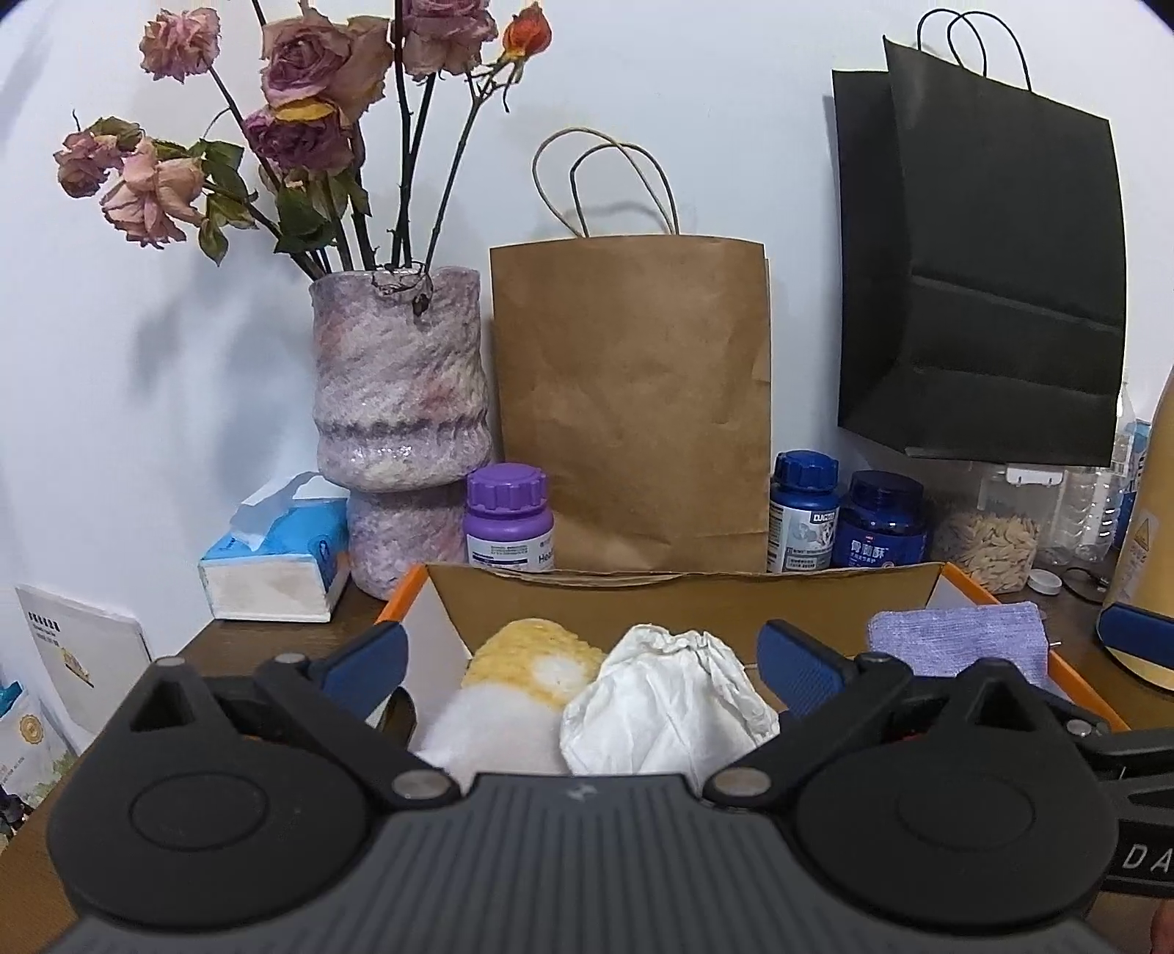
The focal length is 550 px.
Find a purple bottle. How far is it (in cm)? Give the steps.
Location: (507, 514)
Opposite edges: (464, 516), (552, 517)
Size in pixels = √((552 − 464)² + (517 − 516)²) = 88 px
Physical size ≈ 5.8 cm
Distance = focal length × physical size / size in pixels = 550 × 5.8 / 88 = 36.2 cm
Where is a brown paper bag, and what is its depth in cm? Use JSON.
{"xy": [633, 346], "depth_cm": 36.5}
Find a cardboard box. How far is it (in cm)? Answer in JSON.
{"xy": [446, 607], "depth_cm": 30.2}
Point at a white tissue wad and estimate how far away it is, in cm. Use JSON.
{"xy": [670, 704], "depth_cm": 16.1}
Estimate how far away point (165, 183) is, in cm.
21.0
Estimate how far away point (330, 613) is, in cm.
35.3
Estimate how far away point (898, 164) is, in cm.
28.6
